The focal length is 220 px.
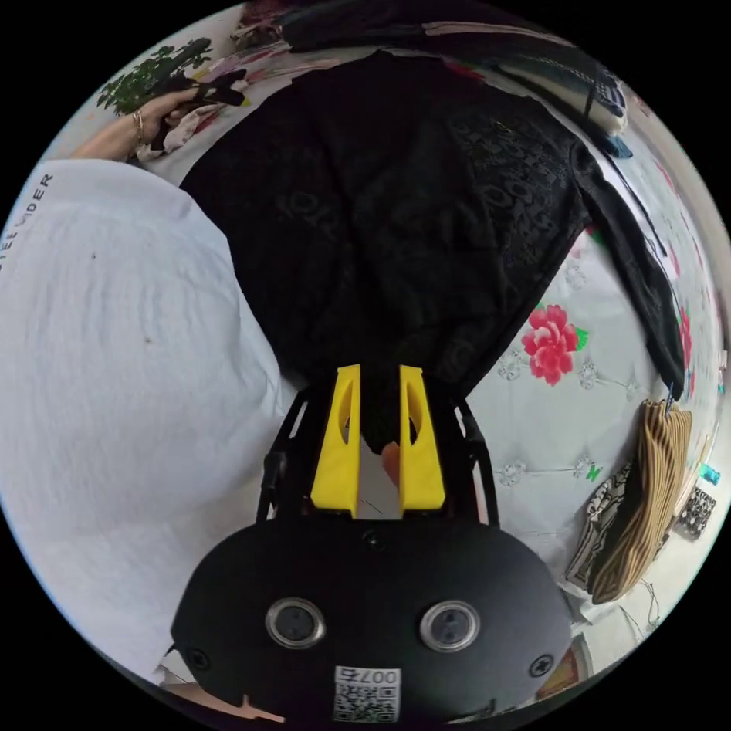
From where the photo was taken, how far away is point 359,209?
18.7cm

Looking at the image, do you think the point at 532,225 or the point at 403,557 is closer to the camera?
the point at 403,557

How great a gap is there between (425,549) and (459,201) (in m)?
0.254

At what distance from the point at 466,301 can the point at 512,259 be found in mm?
74

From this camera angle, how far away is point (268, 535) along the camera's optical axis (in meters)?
0.043

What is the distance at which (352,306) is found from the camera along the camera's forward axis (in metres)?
0.202

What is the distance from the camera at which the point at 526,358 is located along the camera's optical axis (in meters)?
0.182

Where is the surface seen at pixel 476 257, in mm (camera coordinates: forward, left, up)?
(172, -103, 101)

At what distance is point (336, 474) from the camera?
0.213 feet

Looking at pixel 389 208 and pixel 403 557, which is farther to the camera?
pixel 389 208

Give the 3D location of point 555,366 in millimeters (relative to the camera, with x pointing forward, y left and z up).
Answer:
(178, -202, 1)

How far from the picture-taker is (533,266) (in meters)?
0.171

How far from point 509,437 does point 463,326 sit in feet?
0.411

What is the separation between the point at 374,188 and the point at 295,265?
0.385 ft

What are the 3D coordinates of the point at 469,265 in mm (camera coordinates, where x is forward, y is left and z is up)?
(175, -96, 93)

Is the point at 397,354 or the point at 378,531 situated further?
the point at 397,354

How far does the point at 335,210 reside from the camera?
0.630 feet

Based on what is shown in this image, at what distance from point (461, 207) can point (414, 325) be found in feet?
0.428

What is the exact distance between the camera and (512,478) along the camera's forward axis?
0.190 m

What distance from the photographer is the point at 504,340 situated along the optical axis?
0.182 meters

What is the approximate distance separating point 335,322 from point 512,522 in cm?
32.8
